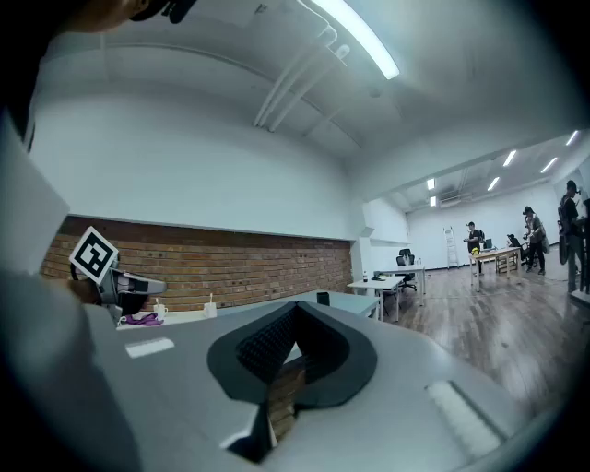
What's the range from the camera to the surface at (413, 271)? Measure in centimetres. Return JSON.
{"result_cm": 216.7}

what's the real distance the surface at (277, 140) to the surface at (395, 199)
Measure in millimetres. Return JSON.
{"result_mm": 4419}

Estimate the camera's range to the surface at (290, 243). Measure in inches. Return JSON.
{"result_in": 62.1}

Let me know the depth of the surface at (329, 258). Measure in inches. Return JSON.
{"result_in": 76.2}

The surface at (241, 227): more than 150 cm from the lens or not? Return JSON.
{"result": false}

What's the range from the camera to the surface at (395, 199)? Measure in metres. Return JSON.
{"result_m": 4.116}

